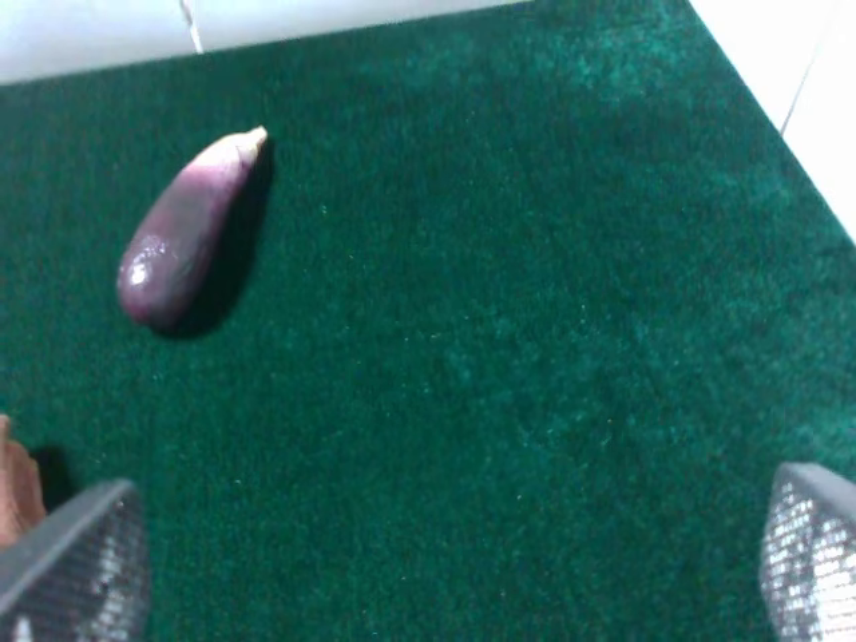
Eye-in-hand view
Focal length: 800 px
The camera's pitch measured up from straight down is 36 degrees.
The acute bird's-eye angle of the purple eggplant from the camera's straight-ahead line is 17 degrees.
